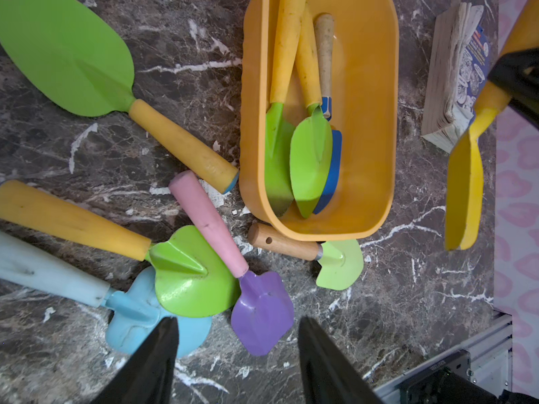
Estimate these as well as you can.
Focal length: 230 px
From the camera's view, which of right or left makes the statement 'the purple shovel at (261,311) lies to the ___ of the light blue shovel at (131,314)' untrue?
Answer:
left
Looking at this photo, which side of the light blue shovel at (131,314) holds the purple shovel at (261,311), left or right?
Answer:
right
